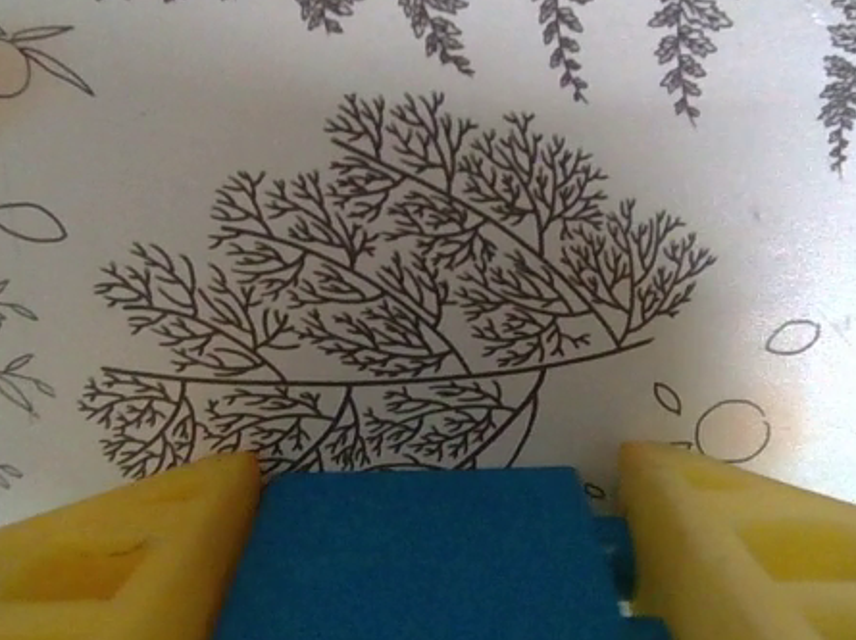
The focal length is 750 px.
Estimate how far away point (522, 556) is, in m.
0.079
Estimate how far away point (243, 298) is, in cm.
8.8
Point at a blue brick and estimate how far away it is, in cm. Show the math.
Pixel: (412, 566)
Opposite edges: (237, 569), (629, 569)
Apparent size = 629 - 237 = 392 px
Physical size ≈ 4.4 cm
Depth = focal length · physical size / apparent size = 750 · 4.4 / 392 = 8.4 cm
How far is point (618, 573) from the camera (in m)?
0.085
